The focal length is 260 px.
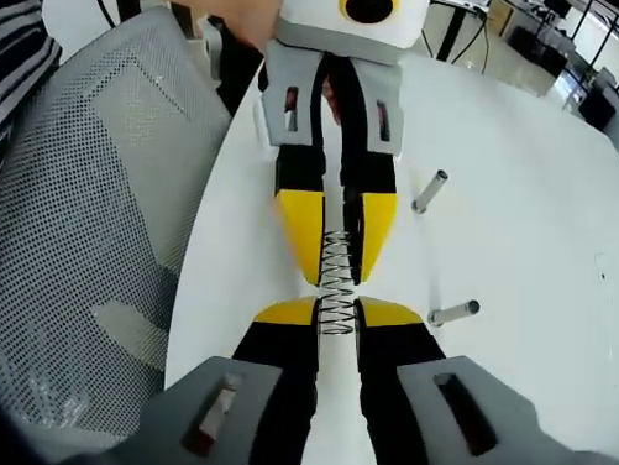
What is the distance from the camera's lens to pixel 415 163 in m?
0.297

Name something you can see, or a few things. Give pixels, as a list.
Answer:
- chair (84,220)

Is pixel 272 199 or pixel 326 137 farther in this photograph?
pixel 326 137

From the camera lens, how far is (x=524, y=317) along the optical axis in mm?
210

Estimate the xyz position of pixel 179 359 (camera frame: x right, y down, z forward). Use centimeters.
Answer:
(-10.6, 10.7, 17.7)

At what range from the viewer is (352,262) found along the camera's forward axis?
0.132 metres

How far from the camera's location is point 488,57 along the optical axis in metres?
2.010

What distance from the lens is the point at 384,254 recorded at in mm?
239

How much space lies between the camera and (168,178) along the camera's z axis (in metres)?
0.229

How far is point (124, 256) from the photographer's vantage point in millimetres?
184

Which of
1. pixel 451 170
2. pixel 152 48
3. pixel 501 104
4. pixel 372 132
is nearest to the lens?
pixel 372 132

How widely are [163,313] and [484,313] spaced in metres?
0.313

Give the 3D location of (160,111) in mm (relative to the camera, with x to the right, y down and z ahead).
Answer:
(-150, -111, 207)

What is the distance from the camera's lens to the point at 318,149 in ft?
0.402

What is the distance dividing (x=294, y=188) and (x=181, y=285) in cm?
15.1

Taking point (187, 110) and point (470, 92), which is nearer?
point (187, 110)

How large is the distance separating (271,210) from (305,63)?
0.154 metres

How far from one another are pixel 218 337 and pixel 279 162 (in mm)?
150
